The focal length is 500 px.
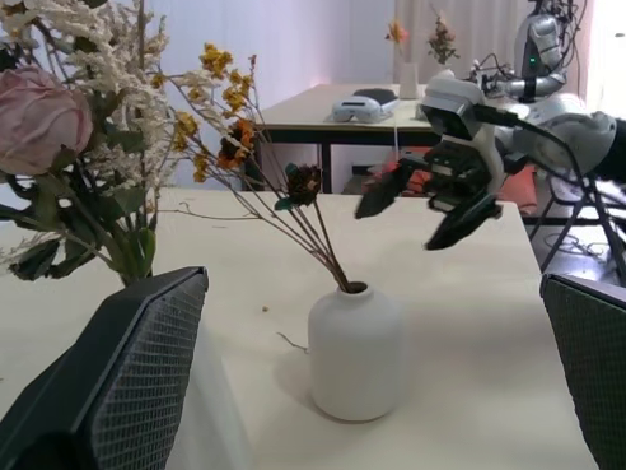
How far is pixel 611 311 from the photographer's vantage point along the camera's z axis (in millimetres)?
75

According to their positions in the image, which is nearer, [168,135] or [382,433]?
[168,135]

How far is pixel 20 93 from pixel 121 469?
0.175 m

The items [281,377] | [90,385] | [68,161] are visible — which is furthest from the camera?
[281,377]

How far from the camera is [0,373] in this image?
0.461m

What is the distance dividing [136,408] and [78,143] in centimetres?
16.4

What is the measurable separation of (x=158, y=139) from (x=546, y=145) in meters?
0.344

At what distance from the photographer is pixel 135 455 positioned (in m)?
0.069

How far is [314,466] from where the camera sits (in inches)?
13.24

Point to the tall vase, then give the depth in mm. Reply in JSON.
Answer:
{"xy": [208, 469], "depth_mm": 265}

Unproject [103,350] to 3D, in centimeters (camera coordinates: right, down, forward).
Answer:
(-2.8, 1.6, 6.8)

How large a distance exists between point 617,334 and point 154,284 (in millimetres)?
75

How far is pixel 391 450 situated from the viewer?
1.138 feet

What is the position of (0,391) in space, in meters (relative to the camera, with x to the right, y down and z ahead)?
(-0.269, 0.136, 0.437)

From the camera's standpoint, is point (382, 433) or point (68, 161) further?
point (382, 433)

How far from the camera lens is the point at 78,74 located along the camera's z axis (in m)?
0.208

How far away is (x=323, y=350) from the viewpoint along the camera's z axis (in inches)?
14.13

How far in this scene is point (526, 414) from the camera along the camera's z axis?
0.372 m
